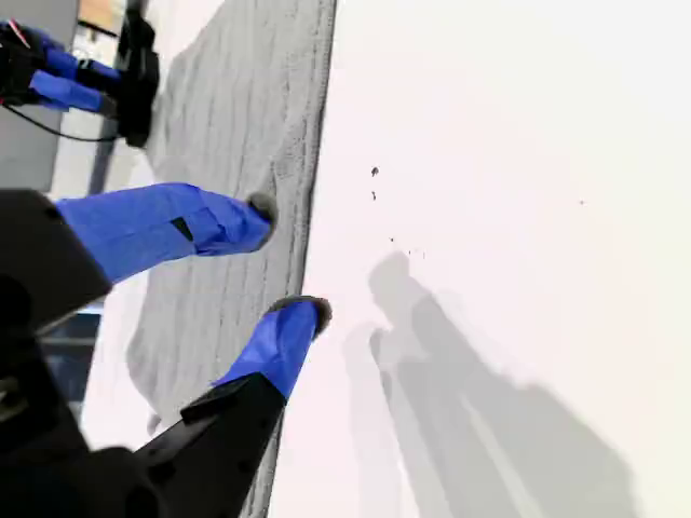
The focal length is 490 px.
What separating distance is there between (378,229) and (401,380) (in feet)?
0.159

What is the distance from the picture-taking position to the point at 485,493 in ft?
0.372

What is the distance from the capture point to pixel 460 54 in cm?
13.3

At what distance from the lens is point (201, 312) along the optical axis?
0.309 metres

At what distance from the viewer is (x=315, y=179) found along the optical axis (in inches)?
7.92

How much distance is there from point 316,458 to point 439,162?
113 mm

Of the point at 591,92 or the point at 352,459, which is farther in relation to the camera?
the point at 352,459

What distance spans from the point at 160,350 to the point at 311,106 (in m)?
0.265

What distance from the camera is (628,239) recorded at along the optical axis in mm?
92

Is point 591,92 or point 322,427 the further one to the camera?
point 322,427

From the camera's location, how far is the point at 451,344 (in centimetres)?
12.7

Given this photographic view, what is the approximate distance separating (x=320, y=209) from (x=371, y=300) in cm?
5.2

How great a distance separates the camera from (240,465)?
0.274 ft

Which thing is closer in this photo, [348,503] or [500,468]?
[500,468]

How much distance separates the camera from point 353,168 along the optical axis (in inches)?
6.87

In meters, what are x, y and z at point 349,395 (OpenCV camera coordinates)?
(0.000, 0.046, 0.163)

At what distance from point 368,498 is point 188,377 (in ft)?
0.650

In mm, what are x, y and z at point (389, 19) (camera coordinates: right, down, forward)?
(13, -79, 162)

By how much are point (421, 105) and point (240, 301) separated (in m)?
0.150

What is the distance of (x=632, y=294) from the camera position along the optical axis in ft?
0.298

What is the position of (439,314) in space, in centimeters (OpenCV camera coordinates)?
(2.4, 1.5, 13.2)
